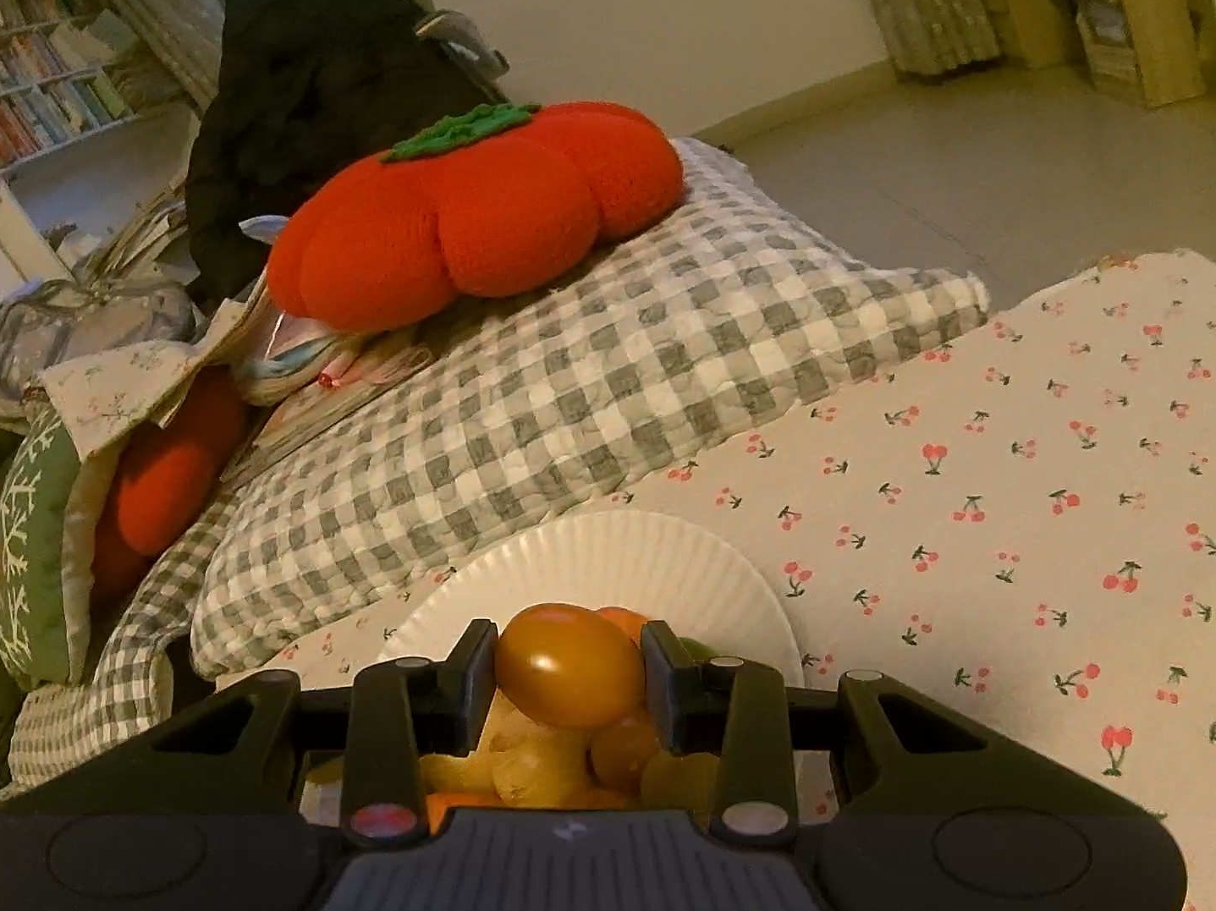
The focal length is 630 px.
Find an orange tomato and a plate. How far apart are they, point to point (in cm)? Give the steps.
Orange tomato: at (565, 665), depth ≈ 12.9 cm
Plate: at (659, 566), depth ≈ 24.4 cm
Gap across the image ≈ 3.7 cm
Depth gap = 24.4 - 12.9 = 11.5 cm
Total distance = sqrt(gap across the image^2 + depth gap^2) = sqrt(3.7^2 + 11.5^2) = 12.1 cm
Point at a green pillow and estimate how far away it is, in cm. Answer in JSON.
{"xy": [53, 497], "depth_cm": 44.9}
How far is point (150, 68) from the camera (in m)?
1.392
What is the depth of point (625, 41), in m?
1.655
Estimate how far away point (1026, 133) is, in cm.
103.2
